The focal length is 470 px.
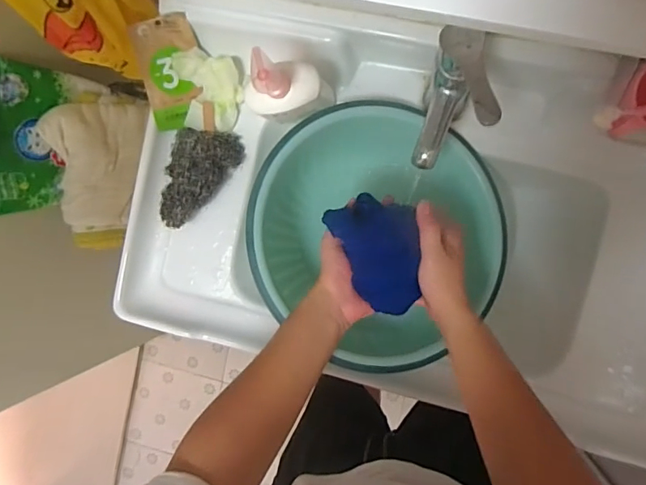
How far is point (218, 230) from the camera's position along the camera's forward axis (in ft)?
2.29

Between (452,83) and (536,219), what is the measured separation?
0.955ft

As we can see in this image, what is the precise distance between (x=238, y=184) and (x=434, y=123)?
0.994 feet

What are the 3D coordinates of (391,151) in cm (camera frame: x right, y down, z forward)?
(10.6, -14.2, 72.5)

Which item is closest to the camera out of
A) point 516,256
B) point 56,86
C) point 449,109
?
point 449,109

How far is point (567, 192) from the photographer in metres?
0.65

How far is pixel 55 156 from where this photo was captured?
0.85 meters

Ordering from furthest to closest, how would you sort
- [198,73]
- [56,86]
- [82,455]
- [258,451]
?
[82,455] > [56,86] > [198,73] > [258,451]

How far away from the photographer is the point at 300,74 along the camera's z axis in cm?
54.8

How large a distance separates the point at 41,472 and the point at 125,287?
132.6 cm

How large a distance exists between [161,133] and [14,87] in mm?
309

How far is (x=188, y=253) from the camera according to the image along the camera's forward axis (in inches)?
27.52

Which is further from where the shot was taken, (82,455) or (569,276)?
(82,455)

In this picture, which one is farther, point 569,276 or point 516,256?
point 516,256

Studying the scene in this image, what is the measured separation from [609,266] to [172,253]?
2.062ft

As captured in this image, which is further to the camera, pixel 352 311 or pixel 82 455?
pixel 82 455

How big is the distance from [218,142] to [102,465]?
1.45 meters

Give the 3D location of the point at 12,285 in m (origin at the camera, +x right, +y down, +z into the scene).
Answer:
(-0.562, 0.077, 0.843)

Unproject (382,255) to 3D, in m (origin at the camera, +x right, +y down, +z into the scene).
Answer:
(0.066, 0.014, 0.521)

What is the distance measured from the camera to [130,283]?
2.243 ft

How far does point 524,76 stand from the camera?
595 millimetres

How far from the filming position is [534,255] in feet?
2.30

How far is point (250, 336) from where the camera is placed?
2.288 ft
